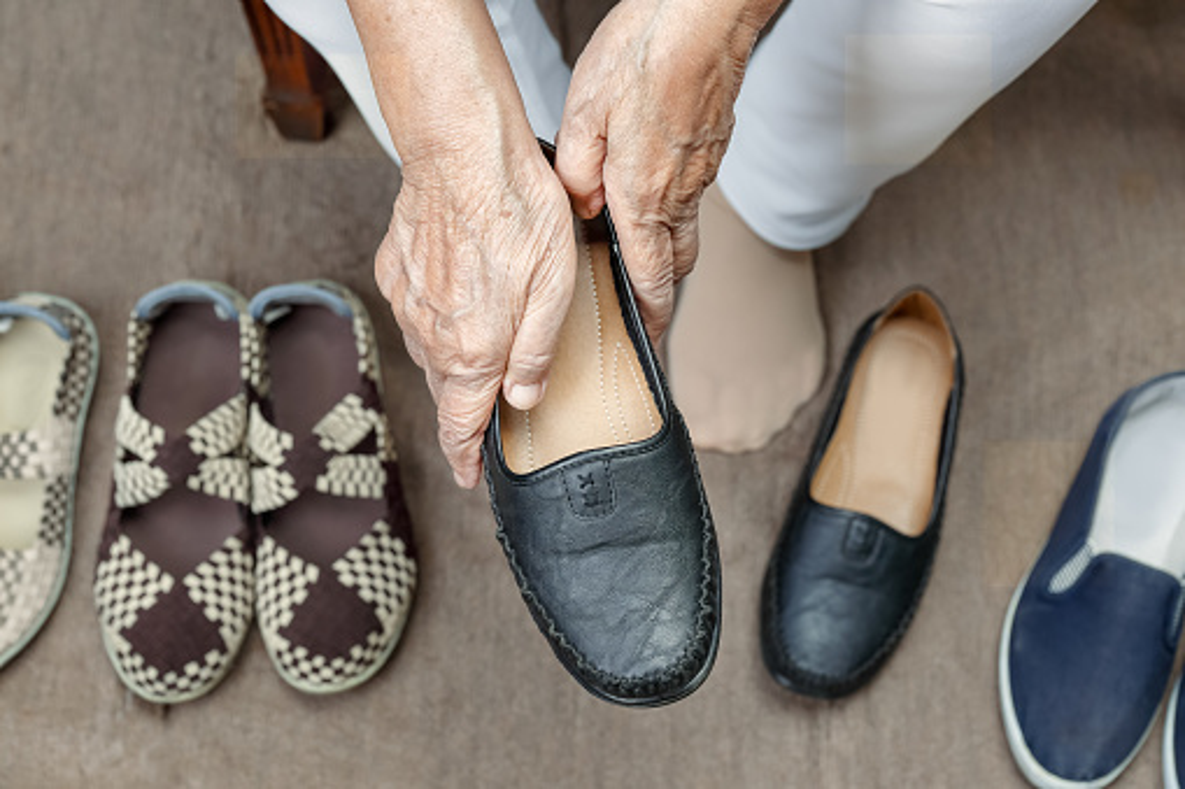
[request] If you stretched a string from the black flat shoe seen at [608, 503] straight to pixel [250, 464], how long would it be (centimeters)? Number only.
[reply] 30.8
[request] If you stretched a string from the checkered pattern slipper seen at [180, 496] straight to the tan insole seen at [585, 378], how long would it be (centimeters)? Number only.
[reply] 28.9
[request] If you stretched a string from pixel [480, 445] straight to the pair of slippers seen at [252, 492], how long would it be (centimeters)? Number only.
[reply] 24.6
